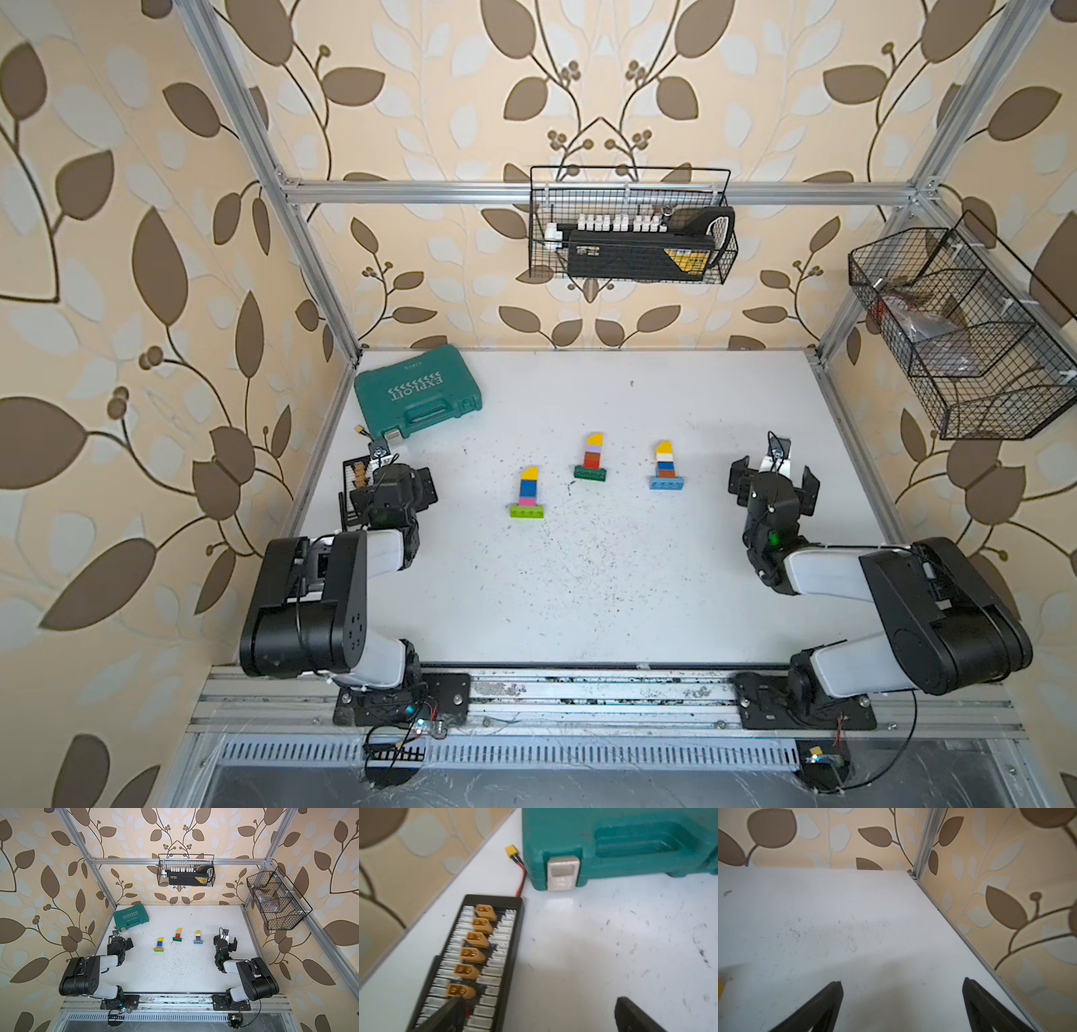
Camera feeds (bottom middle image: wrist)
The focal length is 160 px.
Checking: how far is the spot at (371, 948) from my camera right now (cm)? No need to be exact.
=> 20 centimeters.
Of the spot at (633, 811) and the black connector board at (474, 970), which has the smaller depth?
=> The black connector board at (474, 970).
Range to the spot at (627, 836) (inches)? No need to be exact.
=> 7 inches.
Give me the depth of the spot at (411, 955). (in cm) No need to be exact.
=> 17 centimeters.
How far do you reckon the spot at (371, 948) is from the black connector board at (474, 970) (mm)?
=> 176 millimeters.
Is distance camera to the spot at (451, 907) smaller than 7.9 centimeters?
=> No.
